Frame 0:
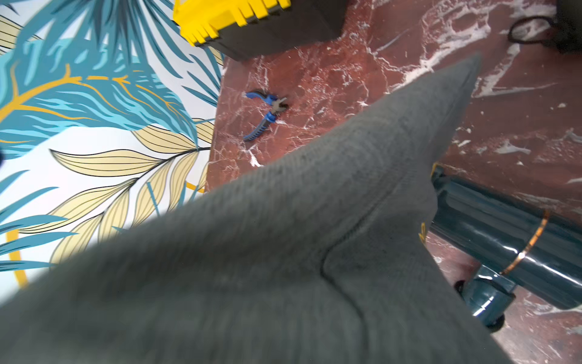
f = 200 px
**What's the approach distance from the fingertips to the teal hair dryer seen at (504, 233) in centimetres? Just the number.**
7.7

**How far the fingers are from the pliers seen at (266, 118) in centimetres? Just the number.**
40.6

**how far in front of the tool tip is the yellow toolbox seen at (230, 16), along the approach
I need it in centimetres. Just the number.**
37.4

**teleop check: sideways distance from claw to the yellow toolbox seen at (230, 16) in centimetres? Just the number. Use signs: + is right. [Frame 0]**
-10.0

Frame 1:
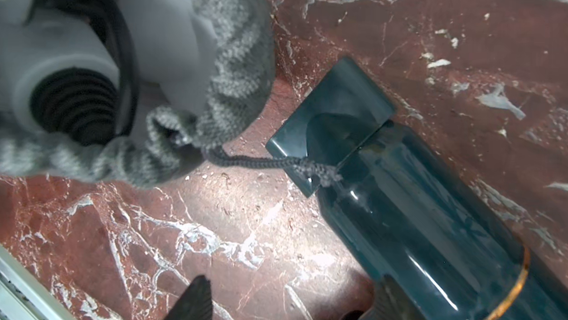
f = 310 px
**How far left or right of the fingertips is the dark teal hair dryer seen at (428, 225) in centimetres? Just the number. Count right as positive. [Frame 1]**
+5.9

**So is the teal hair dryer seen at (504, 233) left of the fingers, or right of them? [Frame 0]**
right

